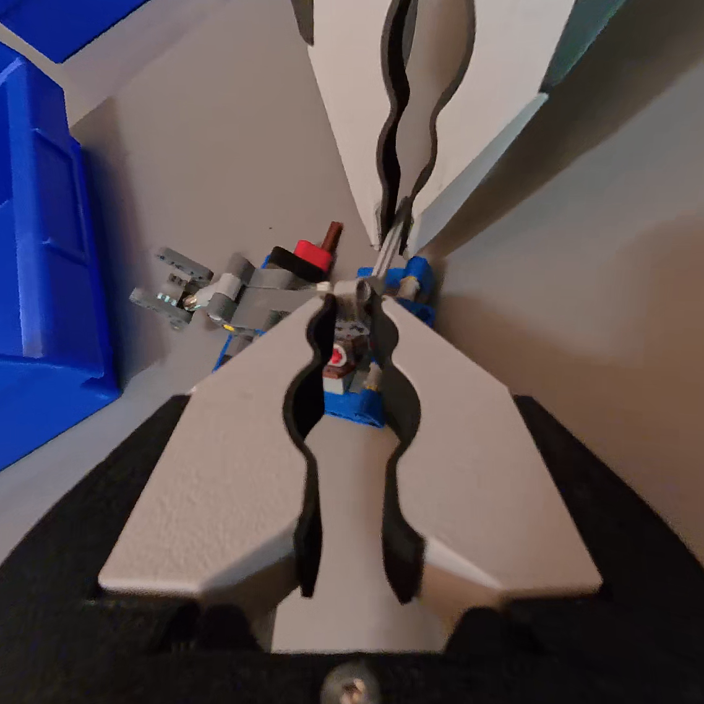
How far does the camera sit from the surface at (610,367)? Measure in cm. 15.3cm
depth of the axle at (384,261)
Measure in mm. 162mm
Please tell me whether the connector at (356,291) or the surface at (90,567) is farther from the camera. the connector at (356,291)
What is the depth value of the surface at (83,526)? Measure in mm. 71mm
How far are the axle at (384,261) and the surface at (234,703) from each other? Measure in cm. 13.2cm
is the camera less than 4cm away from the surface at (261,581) no
